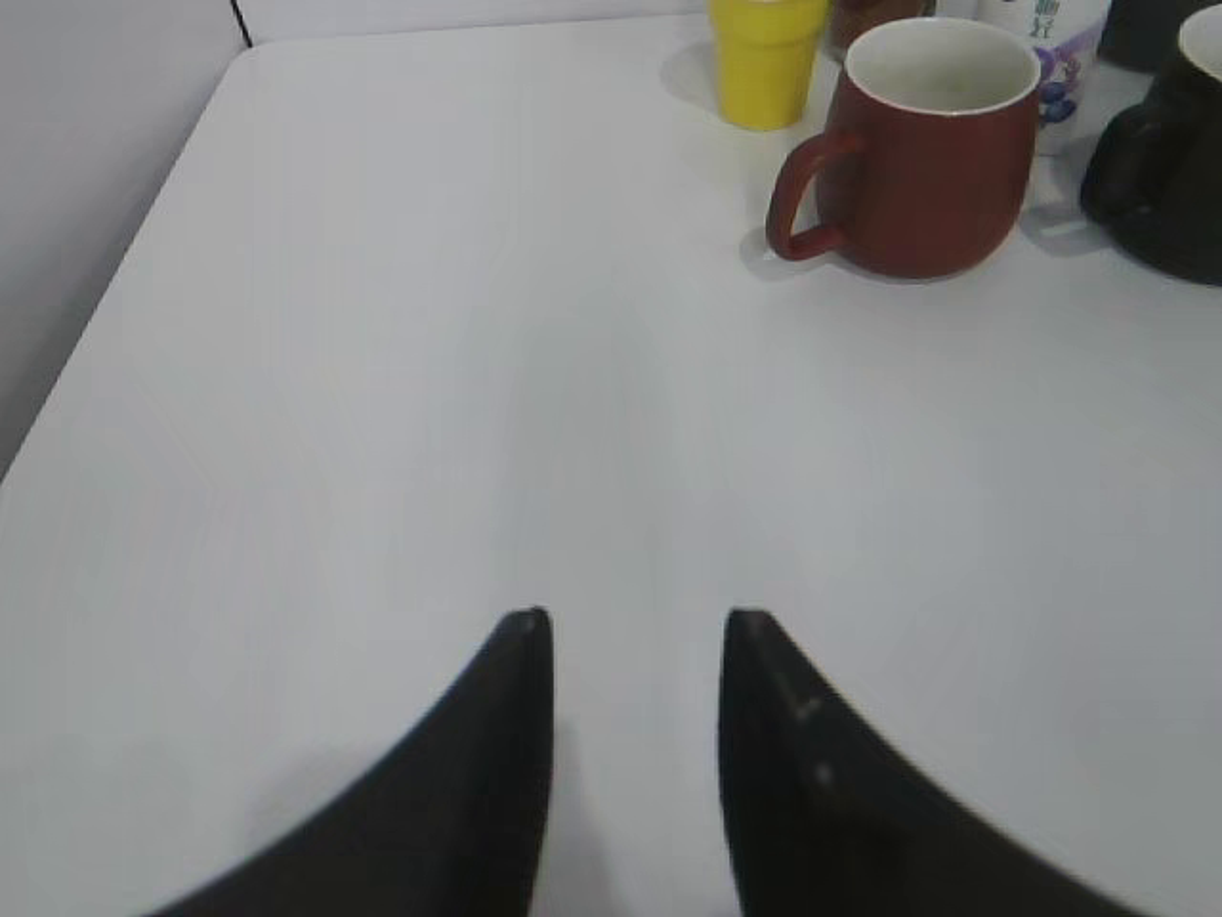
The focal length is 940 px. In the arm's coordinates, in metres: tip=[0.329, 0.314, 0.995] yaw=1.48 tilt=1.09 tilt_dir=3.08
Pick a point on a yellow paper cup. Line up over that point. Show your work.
Yellow paper cup: at (766, 37)
Spot straight below the gripper: below the image
Error right in the image ≈ 0.063 m
Error up in the image ≈ 0.402 m
Image right, in the arm's axes = (cos(yaw), sin(yaw)) = (cos(1.48), sin(1.48)) = (0.091, 0.996)
Image up, in the arm's axes = (-sin(yaw), cos(yaw)) = (-0.996, 0.091)
Move = error right · image right + error up · image up = 0.063 · (0.091, 0.996) + 0.402 · (-0.996, 0.091) = (-0.395, 0.099) m
Target = tip + move = (0.329, 0.314) + (-0.395, 0.099) = (-0.066, 0.413) m
Distance to move = √((-0.395)² + 0.099²) = 0.407 m
Lined up already (within 0.02 m)? 0.407 ≥ 0.02, so no
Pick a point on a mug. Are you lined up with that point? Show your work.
Mug: at (919, 167)
Spot straight below the gripper: below the image
Error right in the image ≈ 0.112 m
Error up in the image ≈ 0.275 m
Image right, in the arm's axes = (cos(yaw), sin(yaw)) = (cos(1.48), sin(1.48)) = (0.091, 0.996)
Image up, in the arm's axes = (-sin(yaw), cos(yaw)) = (-0.996, 0.091)
Move = error right · image right + error up · image up = 0.112 · (0.091, 0.996) + 0.275 · (-0.996, 0.091) = (-0.264, 0.137) m
Target = tip + move = (0.329, 0.314) + (-0.264, 0.137) = (0.065, 0.451) m
Distance to move = √((-0.264)² + 0.137²) = 0.297 m
Lined up (within 0.02 m)? 0.297 ≥ 0.02, so no
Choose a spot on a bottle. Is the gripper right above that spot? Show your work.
Bottle: at (1062, 29)
Spot straight below the gripper: below the image
Error right in the image ≈ 0.192 m
Error up in the image ≈ 0.369 m
Image right, in the arm's axes = (cos(yaw), sin(yaw)) = (cos(1.48), sin(1.48)) = (0.091, 0.996)
Image up, in the arm's axes = (-sin(yaw), cos(yaw)) = (-0.996, 0.091)
Move = error right · image right + error up · image up = 0.192 · (0.091, 0.996) + 0.369 · (-0.996, 0.091) = (-0.350, 0.225) m
Target = tip + move = (0.329, 0.314) + (-0.350, 0.225) = (-0.021, 0.539) m
Distance to move = √((-0.350)² + 0.225²) = 0.416 m
Lined up (within 0.02 m)? 0.416 ≥ 0.02, so no
